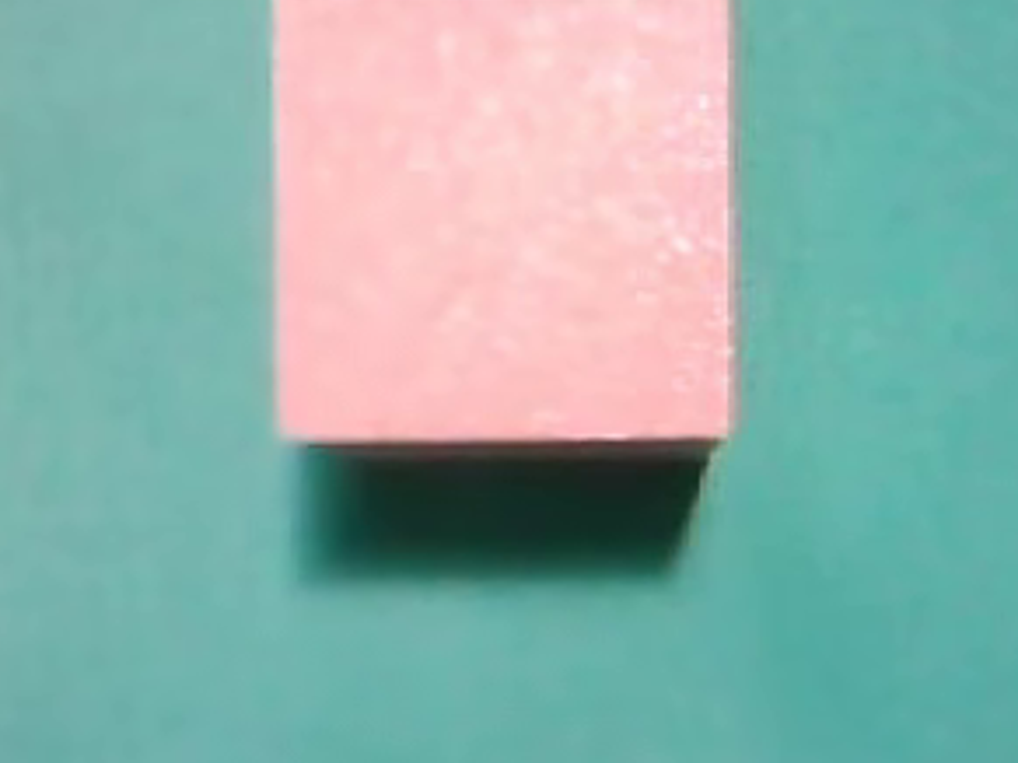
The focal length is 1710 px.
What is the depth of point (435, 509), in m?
0.138
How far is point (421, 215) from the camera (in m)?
0.112
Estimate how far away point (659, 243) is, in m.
0.112
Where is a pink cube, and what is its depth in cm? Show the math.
Location: (498, 208)
Edges: (274, 215), (729, 215)
Size in pixels = 729 - 274 = 455 px
Real size ~ 3.0 cm
Depth = focal length * real size / size in pixels = 1710 * 3.0 / 455 = 11.3 cm
